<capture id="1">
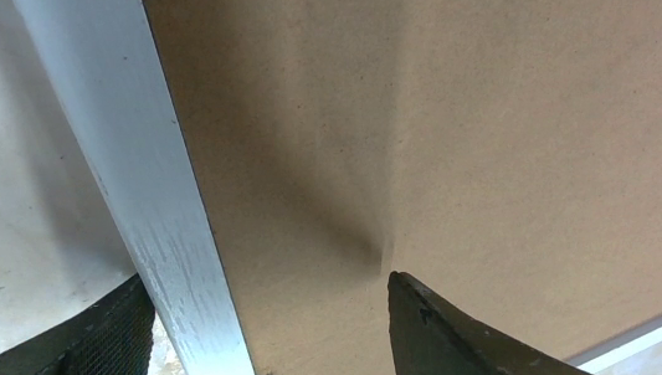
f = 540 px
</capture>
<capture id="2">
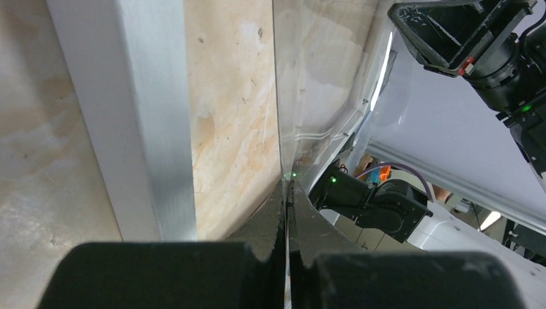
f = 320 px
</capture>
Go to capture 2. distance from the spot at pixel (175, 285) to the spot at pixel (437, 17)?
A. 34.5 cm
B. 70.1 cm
A. 34.5 cm
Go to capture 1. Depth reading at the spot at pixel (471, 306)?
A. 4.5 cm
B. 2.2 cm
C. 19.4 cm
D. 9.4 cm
C. 19.4 cm
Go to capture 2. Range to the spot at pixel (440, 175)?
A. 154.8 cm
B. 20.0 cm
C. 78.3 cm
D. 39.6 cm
C. 78.3 cm
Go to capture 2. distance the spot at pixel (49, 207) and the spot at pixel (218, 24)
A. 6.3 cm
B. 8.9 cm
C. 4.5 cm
B. 8.9 cm
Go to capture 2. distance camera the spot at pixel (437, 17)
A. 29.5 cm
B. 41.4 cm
A. 29.5 cm
